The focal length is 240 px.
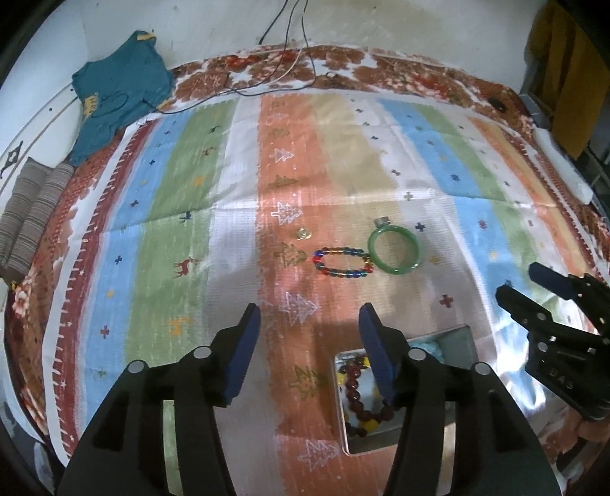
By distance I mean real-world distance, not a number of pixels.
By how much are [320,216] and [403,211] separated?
0.418ft

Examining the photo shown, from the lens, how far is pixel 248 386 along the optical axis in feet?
0.656

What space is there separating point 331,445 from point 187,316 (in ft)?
0.690

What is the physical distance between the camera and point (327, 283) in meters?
0.272

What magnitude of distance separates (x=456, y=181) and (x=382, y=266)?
262mm

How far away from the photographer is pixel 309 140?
407 millimetres

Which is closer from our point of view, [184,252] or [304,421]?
[304,421]

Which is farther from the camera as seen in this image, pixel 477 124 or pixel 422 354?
pixel 477 124

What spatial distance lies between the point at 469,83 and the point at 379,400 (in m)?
1.173

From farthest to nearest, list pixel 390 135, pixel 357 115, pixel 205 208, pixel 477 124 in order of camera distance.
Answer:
pixel 477 124 → pixel 357 115 → pixel 390 135 → pixel 205 208

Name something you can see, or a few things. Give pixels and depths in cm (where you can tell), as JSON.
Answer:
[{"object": "dark-and-yellow bead bracelet", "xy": [352, 385]}, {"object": "pale blue bead bracelet", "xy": [428, 345]}, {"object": "multicolour bead bracelet", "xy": [342, 261]}, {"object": "small gold charm", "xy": [304, 234], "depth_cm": 30.5}, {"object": "small silver ring", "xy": [382, 221]}, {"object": "striped cloth", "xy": [190, 198], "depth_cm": 32.6}]

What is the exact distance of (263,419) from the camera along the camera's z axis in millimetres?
182

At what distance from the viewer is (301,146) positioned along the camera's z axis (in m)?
0.396

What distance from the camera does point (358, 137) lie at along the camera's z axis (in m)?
0.418

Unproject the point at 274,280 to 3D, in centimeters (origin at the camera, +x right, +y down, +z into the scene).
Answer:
(-4.0, 3.3, 26.5)

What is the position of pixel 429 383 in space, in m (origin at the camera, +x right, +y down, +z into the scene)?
(0.040, 0.044, 0.061)

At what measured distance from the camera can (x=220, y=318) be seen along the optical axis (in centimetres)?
23.8

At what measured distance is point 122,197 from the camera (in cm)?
33.5
